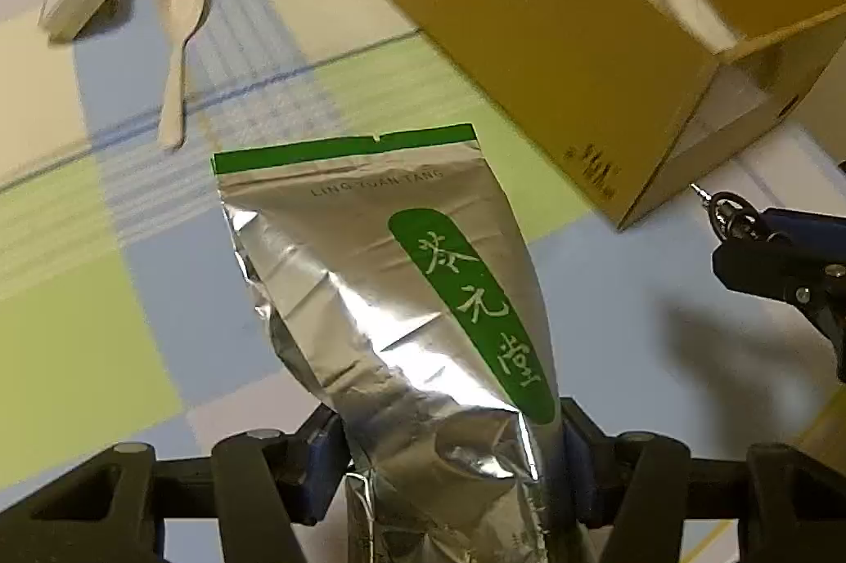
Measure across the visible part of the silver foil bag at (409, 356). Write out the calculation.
Physical size ≈ 5.6 cm
Edge pixels: (306, 386), (545, 318)
Size in pixels = √((545 - 306)² + (386 - 318)²) = 248 px
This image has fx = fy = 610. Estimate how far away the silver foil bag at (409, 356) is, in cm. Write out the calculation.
Depth = focal length × physical size / size in pixels = 610 × 5.6 / 248 = 13.8 cm
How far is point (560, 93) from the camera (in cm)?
31.5
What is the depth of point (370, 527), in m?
0.12
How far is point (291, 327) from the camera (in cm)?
12.9
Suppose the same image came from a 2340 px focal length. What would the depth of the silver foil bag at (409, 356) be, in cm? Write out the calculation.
Depth = focal length × physical size / size in pixels = 2340 × 5.6 / 248 = 52.8 cm
